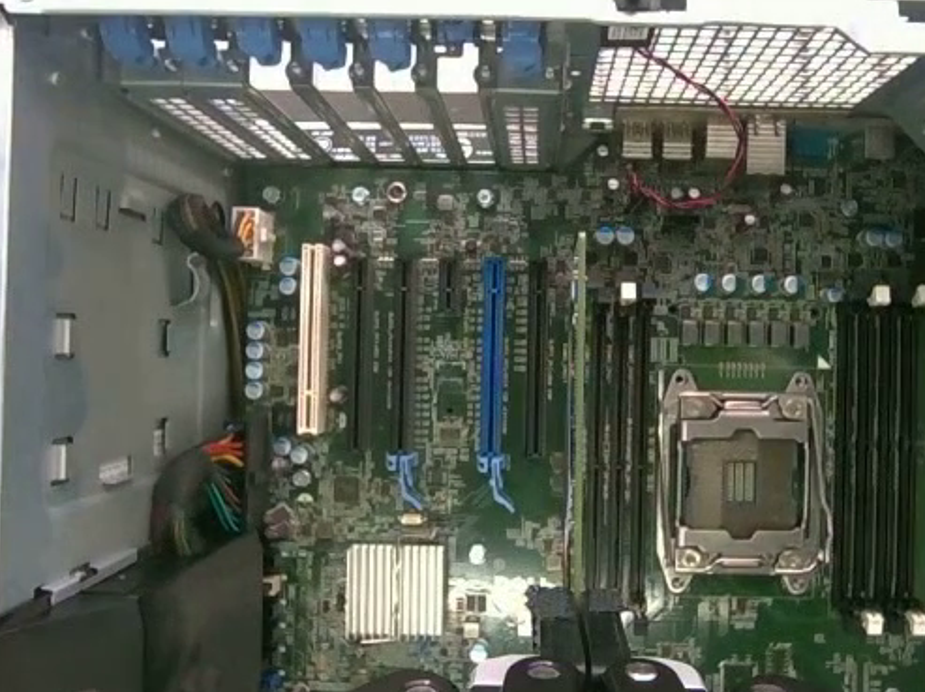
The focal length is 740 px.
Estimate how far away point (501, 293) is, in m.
0.339
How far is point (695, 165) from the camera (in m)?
0.339
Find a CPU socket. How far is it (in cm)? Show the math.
Position in the image: (742, 496)
Opposite edges: (743, 392), (743, 574)
Apparent size = 574 - 392 = 182 px
Physical size ≈ 8.3 cm
Distance = focal length × physical size / apparent size = 740 × 8.3 / 182 = 33.7 cm
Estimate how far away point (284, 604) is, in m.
0.340
